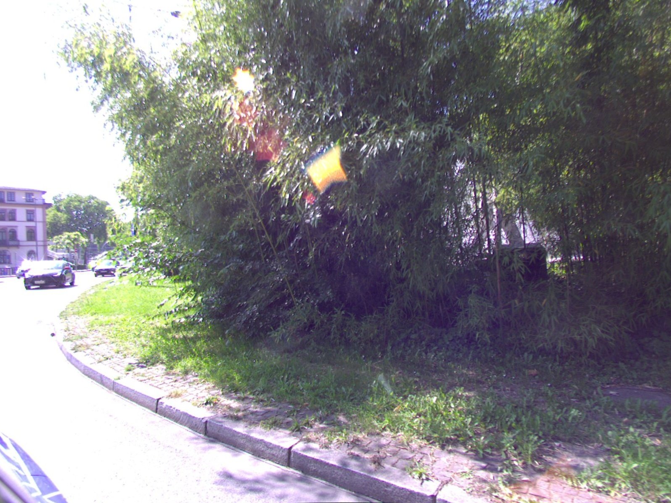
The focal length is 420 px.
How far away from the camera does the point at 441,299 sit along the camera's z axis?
18.8ft

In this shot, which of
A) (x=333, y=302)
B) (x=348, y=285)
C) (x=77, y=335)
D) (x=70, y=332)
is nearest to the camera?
(x=333, y=302)

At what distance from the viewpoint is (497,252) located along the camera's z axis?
4.49 m

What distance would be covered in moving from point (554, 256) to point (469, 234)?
2.93 ft

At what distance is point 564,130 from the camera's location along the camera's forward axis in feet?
13.2

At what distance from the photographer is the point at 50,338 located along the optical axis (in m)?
8.22

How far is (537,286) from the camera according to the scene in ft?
15.0

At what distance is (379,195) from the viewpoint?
447 cm

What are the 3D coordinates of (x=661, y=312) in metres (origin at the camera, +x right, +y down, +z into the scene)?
(3.72, 0.68, 4.64)

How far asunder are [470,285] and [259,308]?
3.73 m

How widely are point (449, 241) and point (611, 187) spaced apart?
191 centimetres

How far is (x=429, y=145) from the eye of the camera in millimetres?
4072

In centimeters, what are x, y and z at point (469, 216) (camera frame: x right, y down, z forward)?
(147, -37, 452)

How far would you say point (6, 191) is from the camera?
8167 cm

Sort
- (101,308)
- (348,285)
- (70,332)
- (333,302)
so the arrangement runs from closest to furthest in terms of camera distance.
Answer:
(333,302) → (348,285) → (70,332) → (101,308)

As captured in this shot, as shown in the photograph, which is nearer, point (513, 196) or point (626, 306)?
point (513, 196)

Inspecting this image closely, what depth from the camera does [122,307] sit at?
11.2 metres

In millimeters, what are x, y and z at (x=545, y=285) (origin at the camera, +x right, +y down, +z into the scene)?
(2354, 369, 4606)

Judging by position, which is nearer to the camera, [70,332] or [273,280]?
[273,280]

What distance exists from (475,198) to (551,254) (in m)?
1.18

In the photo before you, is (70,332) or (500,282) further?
(70,332)

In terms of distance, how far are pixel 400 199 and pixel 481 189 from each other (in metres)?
1.01

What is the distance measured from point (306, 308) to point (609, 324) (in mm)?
4218
